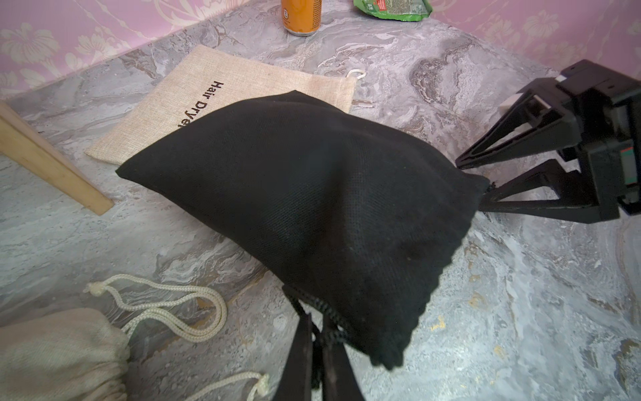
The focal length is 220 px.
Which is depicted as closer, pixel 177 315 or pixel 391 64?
pixel 177 315

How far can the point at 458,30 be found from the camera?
438 millimetres

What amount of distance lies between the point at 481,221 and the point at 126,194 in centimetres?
35.4

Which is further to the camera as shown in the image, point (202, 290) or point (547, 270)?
point (547, 270)

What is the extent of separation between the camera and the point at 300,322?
8.6cm

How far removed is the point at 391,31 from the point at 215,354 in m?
0.51

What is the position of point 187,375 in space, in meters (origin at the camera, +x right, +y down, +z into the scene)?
(-0.089, 0.114, 0.154)

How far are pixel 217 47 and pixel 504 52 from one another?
1.647 feet

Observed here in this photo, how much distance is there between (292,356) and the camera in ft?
0.23

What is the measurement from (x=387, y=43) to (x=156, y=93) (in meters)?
0.36

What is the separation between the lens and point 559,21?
1.333 ft

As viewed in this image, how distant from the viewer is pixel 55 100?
26.9cm

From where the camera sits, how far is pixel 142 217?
206 mm

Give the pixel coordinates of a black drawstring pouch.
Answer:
(312, 208)

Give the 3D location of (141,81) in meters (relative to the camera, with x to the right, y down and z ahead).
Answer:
(-0.234, -0.143, 0.297)

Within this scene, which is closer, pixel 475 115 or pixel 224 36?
pixel 475 115

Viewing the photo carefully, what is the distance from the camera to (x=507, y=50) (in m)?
0.42

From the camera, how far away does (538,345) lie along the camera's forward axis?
0.18 metres
